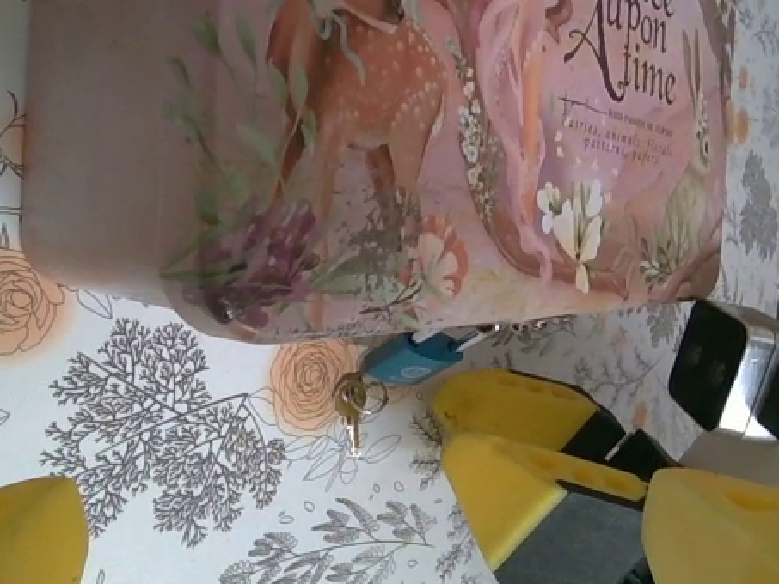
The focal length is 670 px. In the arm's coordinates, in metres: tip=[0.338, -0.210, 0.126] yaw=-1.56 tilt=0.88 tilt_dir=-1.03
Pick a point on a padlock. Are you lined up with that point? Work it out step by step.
Padlock: at (401, 361)
Going straight down, the gripper lands at: (52, 383)
Offset right in the image ≈ 0.109 m
Offset up in the image ≈ -0.008 m, ignoring height (the point only appears above the landing spot because of the viewpoint)
Image right, in the arm's axes = (cos(yaw), sin(yaw)) = (cos(-1.56), sin(-1.56)) = (0.011, -1.000)
Image up, in the arm's axes = (-sin(yaw), cos(yaw)) = (1.000, 0.011)
Move = offset right × image right + offset up × image up = 0.109 × (0.011, -1.000) + (-0.008) × (1.000, 0.011) = (-0.007, -0.109) m
Goal = tip + move = (0.338, -0.210) + (-0.007, -0.109) = (0.331, -0.319) m
Distance to move = √((-0.007)² + (-0.109)²) = 0.109 m
Lined up (within 0.02 m)? 0.109 ≥ 0.02, so no
